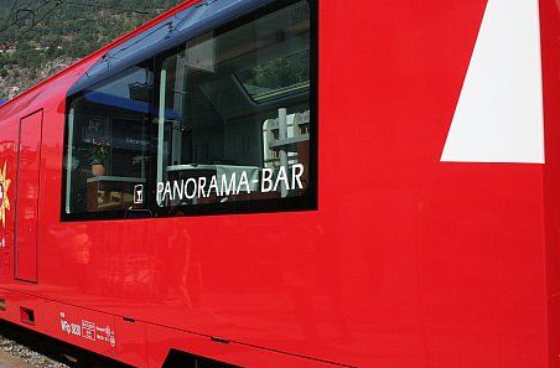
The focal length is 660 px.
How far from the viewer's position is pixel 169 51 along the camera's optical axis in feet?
15.0

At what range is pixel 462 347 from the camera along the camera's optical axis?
2.59 m

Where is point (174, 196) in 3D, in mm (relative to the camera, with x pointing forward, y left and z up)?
(4309, 693, -81)

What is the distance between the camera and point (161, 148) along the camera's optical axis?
14.7 ft

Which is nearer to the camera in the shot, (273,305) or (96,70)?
(273,305)

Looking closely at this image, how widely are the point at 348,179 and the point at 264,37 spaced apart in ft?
3.80

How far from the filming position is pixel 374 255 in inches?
114

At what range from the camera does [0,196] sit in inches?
294

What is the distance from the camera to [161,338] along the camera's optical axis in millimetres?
4386

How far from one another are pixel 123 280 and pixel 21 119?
10.2 ft

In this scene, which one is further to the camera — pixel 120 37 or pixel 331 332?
pixel 120 37

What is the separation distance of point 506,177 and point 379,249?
0.65m

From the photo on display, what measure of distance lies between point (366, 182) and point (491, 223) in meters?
0.64

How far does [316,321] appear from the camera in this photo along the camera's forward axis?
125 inches

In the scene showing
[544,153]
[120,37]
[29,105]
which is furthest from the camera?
[29,105]

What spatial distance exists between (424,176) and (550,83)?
59 centimetres

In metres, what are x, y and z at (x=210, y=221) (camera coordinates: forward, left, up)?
(3.90, 0.41, -0.22)

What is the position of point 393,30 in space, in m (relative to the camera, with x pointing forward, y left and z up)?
(2.91, -0.50, 0.67)

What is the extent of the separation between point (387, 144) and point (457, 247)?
0.55m

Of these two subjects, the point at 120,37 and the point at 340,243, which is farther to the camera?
the point at 120,37

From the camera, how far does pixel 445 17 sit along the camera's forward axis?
271 centimetres

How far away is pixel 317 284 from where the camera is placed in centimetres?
317

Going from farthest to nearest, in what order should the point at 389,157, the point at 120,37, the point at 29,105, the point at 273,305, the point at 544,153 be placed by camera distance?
the point at 29,105 → the point at 120,37 → the point at 273,305 → the point at 389,157 → the point at 544,153
